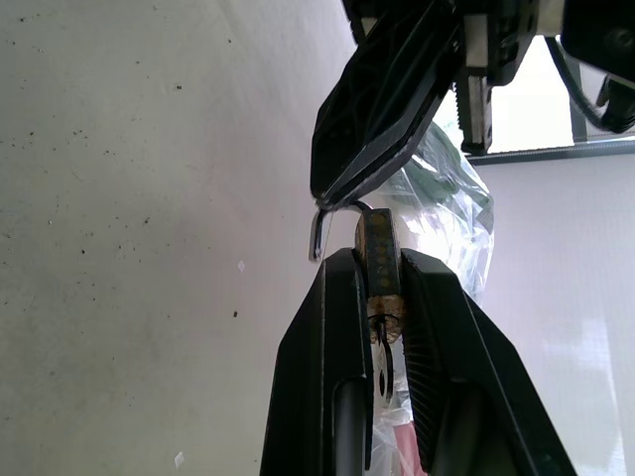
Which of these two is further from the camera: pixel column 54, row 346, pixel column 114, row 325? pixel column 114, row 325
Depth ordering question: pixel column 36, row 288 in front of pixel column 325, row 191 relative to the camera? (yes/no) no
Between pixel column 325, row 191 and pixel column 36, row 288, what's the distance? 97 mm
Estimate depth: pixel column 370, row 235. 92 mm
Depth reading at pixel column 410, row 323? 80 mm
